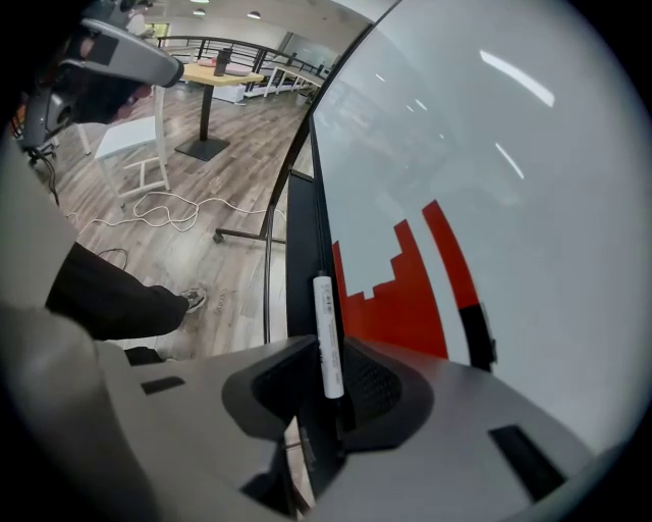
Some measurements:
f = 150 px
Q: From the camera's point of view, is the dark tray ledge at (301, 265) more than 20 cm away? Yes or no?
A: No
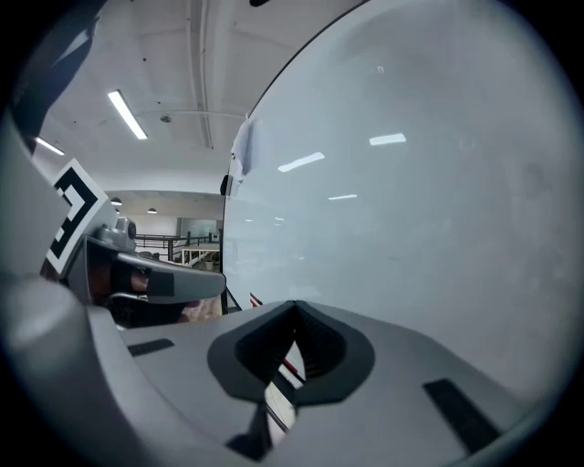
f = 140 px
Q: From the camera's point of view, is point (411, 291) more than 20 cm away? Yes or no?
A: No
